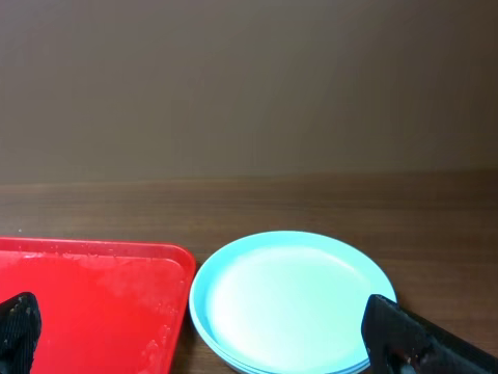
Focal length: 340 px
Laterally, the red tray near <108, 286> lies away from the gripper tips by 107 mm to the left.
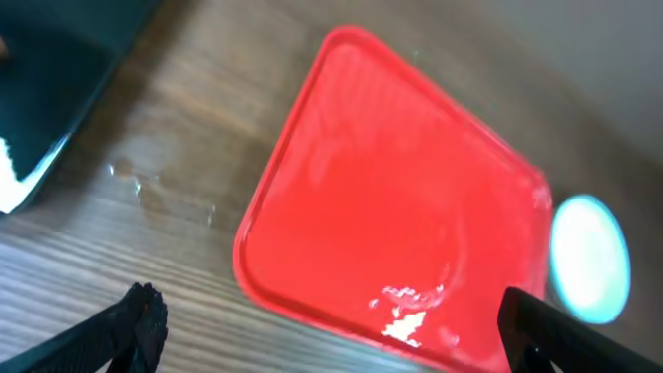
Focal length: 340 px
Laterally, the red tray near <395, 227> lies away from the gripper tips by 67 mm to the right.
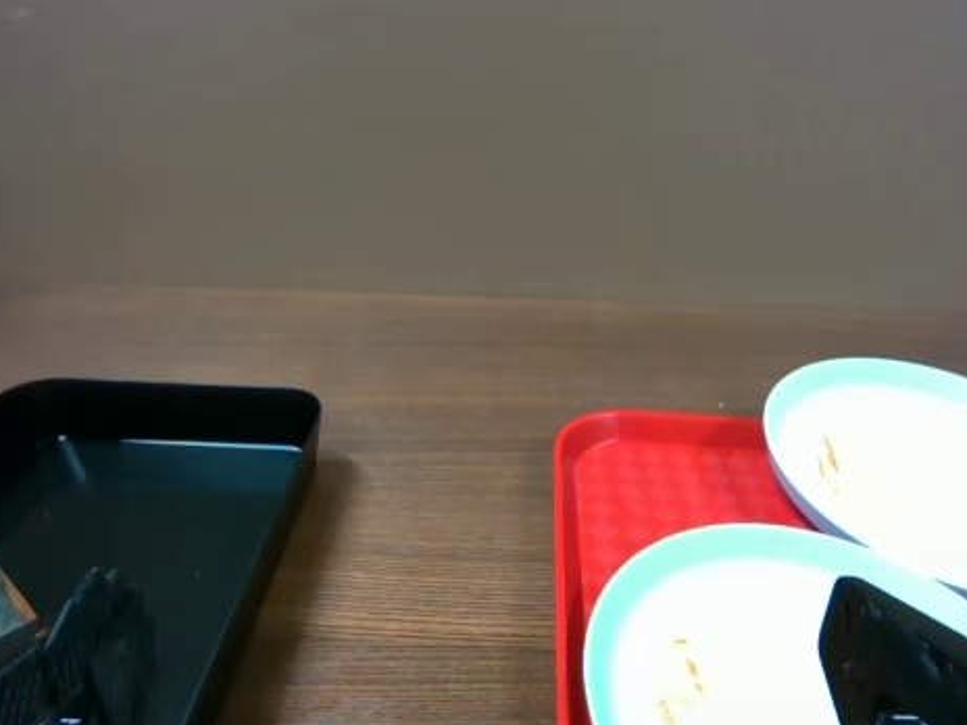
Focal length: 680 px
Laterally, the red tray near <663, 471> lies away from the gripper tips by 104 mm to the right.
